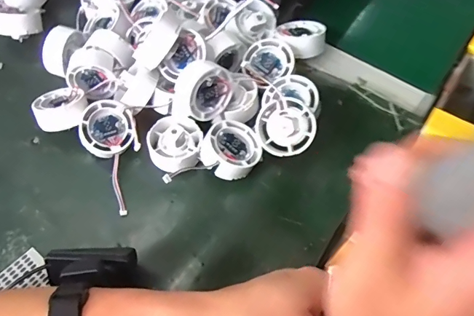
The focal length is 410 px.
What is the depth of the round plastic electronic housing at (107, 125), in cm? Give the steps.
Opposite edges: (107, 99), (107, 158)
Real size: about 6.0 cm
Size in the image = 158 - 99 = 59 px
Distance = focal length * real size / size in the image = 410 * 6.0 / 59 = 41.7 cm
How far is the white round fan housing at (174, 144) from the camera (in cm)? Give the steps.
Opposite edges: (172, 116), (172, 173)
Real size: about 5.8 cm
Size in the image = 173 - 116 = 57 px
Distance = focal length * real size / size in the image = 410 * 5.8 / 57 = 41.7 cm
